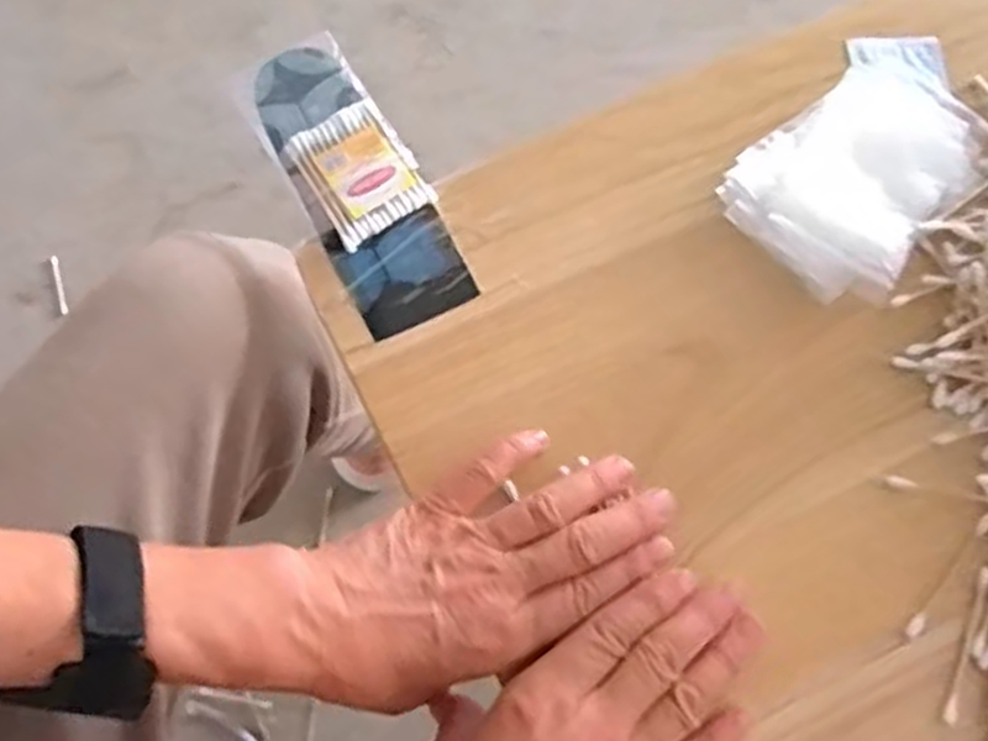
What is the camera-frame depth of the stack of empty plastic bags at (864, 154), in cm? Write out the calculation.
Edge pixels: (938, 40), (759, 245)
Actual span across the line of sight ≈ 14.2 cm
Apparent span = sqrt((938 - 759)^2 + (245 - 40)^2) = 272 px
Focal length ≈ 940 px
Distance = focal length * actual span / apparent span = 940 * 14.2 / 272 = 49.1 cm
